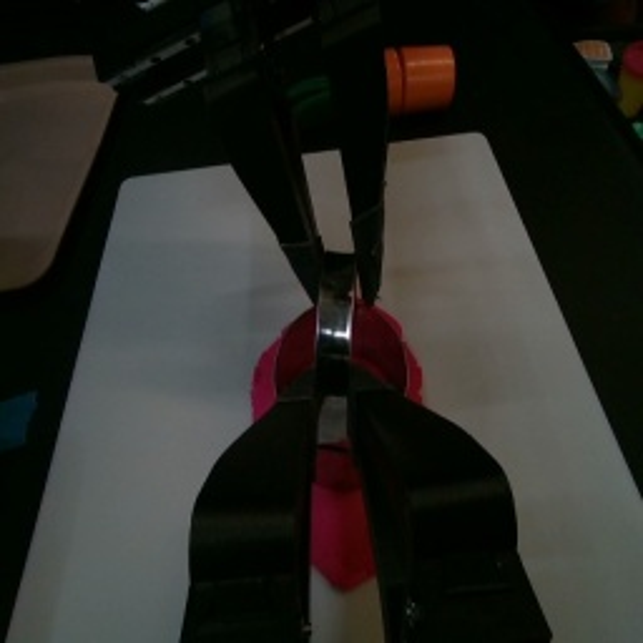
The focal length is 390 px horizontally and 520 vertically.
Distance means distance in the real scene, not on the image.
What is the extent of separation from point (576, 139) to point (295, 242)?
25.5cm

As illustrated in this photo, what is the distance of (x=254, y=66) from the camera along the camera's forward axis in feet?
0.441

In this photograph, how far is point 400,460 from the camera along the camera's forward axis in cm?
8.1

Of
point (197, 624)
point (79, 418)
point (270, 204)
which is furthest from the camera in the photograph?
point (79, 418)

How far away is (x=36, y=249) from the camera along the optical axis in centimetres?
26.1

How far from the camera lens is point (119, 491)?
18.8 cm

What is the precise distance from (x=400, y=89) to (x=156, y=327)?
0.710 feet

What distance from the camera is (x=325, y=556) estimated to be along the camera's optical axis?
16.2cm

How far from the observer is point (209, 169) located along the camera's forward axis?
11.48 inches

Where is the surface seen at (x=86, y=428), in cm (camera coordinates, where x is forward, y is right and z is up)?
(20.3, -12.4, -4.0)

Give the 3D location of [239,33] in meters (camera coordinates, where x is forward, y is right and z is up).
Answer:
(0.134, -0.029, 0.076)

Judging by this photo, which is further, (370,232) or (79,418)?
(79,418)

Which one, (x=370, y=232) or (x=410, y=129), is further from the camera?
(x=410, y=129)

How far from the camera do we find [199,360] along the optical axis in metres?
0.219

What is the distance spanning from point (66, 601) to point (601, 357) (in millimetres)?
277

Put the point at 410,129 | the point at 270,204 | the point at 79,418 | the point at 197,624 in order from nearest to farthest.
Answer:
the point at 197,624
the point at 270,204
the point at 79,418
the point at 410,129

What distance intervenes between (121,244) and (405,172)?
0.656ft

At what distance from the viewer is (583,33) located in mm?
362

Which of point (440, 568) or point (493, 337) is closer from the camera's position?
point (440, 568)

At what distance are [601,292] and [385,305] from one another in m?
0.129

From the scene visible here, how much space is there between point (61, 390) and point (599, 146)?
14.99 inches

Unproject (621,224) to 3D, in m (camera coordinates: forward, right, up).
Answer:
(0.255, 0.195, 0.050)

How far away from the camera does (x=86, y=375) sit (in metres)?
0.217
